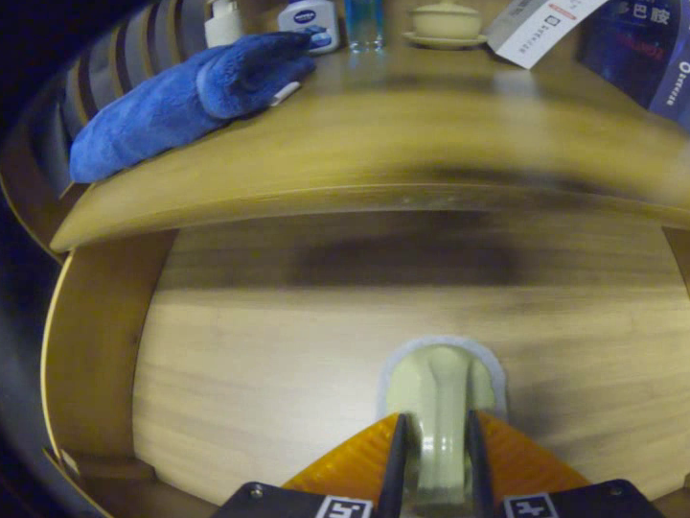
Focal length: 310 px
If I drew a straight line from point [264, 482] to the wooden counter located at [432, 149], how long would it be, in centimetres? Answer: 22.7 centimetres
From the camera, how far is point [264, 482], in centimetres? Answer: 14.4 centimetres
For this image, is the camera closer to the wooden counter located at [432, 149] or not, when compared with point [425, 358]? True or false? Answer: true
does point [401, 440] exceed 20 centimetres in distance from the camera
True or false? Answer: false
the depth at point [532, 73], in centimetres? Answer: 18.0 centimetres
